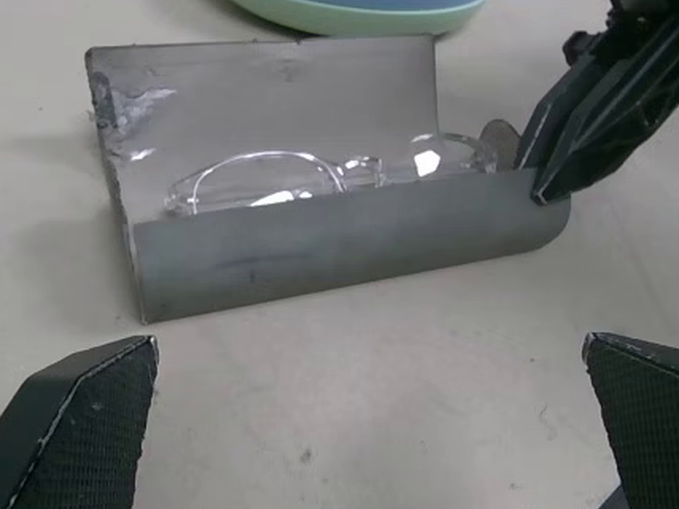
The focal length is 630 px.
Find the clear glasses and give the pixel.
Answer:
(320, 175)

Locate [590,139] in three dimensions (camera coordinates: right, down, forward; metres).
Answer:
(0.083, -0.038, 0.214)

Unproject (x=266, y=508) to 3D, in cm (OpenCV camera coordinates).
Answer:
(-1.8, 6.1, 14.7)

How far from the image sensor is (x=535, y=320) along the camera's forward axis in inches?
8.39

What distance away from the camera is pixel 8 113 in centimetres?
26.7

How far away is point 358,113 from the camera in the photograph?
276 millimetres

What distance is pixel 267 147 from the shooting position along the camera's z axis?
0.258 metres

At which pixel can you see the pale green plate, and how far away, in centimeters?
(287, 10), 34.9 centimeters

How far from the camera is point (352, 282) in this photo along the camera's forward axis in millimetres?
212

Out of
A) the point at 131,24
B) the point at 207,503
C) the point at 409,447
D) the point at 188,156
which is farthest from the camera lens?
the point at 131,24

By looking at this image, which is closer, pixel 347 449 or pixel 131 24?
pixel 347 449

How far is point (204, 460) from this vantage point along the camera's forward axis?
0.155m

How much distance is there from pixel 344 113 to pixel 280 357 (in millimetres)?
128

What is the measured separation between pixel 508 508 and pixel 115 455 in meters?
0.112

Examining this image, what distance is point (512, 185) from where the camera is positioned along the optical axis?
0.730 ft

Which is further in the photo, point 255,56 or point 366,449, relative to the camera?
point 255,56

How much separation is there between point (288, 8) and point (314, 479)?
0.893ft

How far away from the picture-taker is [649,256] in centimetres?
25.2

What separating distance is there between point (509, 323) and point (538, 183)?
0.166ft
